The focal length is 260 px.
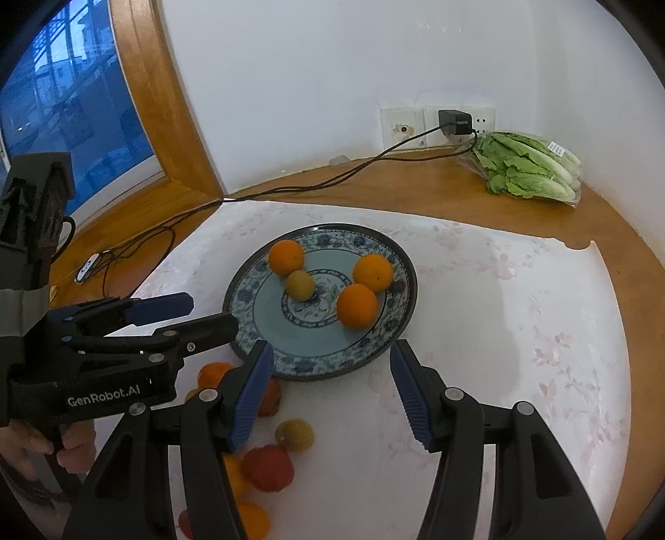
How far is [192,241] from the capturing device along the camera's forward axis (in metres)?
0.358

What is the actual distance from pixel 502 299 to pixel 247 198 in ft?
1.377

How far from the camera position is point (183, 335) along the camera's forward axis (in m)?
0.113

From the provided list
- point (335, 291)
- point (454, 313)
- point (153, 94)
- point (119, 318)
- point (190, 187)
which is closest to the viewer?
point (119, 318)

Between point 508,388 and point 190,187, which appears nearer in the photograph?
point 508,388

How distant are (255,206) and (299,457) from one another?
36.6 centimetres

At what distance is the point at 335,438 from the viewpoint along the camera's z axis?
151mm

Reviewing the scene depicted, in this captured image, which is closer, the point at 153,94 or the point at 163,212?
the point at 153,94

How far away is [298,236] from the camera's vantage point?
0.283 m

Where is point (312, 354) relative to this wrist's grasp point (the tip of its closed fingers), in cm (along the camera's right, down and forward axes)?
(-1.7, 2.2, 6.4)

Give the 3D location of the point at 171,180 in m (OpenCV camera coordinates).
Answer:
(-0.319, -0.197, 0.404)

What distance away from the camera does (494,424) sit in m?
0.061

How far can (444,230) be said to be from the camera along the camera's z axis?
10.74 inches

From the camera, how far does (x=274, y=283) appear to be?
0.254 m

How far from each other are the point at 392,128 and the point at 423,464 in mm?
505

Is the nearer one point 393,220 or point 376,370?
point 376,370

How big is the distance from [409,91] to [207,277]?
18.40 inches

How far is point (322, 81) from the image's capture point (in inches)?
13.69

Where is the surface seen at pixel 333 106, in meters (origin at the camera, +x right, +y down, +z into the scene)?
(0.002, -0.311, 0.386)

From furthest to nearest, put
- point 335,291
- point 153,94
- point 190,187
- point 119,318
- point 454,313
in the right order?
point 190,187 → point 153,94 → point 335,291 → point 454,313 → point 119,318

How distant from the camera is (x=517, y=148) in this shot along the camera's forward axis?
28.6 cm

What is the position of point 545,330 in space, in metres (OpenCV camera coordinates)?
(0.182, 0.044, 0.160)

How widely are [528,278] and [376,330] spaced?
0.165 m

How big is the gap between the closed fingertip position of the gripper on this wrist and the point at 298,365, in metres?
0.068

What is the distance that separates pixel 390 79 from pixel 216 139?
337 millimetres

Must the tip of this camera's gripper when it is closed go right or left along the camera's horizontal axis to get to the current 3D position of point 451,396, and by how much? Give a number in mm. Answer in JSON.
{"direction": "right", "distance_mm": 38}

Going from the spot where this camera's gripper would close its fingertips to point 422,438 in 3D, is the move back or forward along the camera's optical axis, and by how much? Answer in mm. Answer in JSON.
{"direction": "back", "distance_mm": 63}
